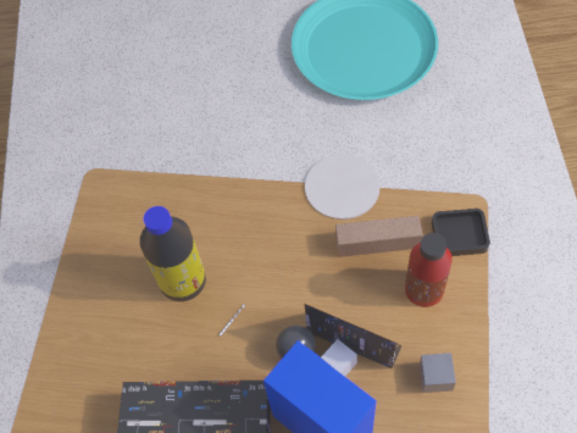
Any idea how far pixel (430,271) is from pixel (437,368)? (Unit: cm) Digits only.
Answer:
11.6
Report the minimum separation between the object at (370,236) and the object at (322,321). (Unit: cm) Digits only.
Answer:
7.8
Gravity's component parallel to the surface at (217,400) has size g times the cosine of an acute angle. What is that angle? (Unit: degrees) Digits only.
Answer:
90
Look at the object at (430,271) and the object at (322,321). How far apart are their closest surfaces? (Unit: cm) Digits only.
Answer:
5.8
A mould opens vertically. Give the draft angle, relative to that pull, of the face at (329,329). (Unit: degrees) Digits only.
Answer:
0
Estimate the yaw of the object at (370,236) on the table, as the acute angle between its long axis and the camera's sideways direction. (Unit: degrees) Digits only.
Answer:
5
